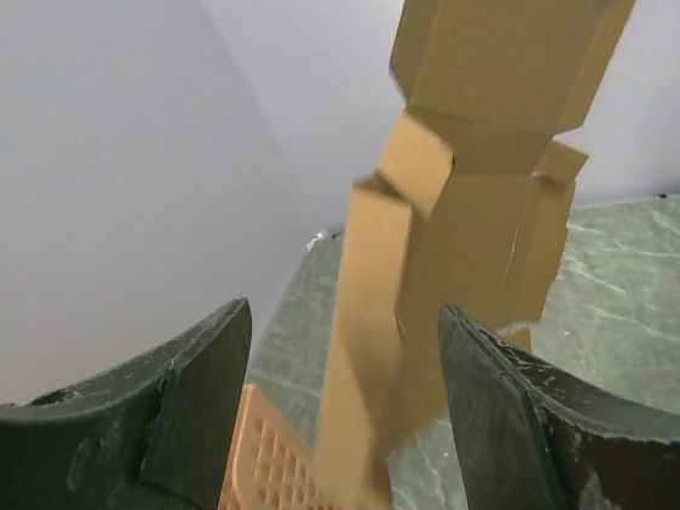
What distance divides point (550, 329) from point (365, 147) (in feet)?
1.495

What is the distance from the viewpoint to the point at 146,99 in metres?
0.691

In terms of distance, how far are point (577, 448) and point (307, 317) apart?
2.625ft

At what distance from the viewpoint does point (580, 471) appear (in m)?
0.062

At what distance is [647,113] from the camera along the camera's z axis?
0.690 m

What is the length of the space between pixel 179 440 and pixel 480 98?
20.8 centimetres

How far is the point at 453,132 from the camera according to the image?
9.02 inches

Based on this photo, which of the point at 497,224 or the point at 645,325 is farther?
the point at 645,325

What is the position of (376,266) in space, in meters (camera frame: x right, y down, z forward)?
(0.014, 0.004, 0.181)

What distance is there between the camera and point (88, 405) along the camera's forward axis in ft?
0.231

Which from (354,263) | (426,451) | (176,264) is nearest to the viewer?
(354,263)

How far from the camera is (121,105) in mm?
656

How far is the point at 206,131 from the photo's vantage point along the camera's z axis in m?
0.785

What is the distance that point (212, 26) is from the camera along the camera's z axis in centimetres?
80.5

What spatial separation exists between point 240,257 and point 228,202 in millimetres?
97

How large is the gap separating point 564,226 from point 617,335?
0.914 ft

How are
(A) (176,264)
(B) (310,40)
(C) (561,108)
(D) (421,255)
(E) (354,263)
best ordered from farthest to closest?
1. (B) (310,40)
2. (A) (176,264)
3. (C) (561,108)
4. (D) (421,255)
5. (E) (354,263)

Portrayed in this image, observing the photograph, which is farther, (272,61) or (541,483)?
(272,61)

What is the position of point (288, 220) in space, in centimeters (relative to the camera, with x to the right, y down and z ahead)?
(-10.3, -6.8, 96.1)

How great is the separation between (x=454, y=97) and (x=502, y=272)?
173 mm

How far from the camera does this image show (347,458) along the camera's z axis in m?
0.205

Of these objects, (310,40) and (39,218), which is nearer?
(39,218)

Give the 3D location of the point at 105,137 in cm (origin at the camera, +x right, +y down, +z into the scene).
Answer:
(-31.0, -15.5, 63.5)
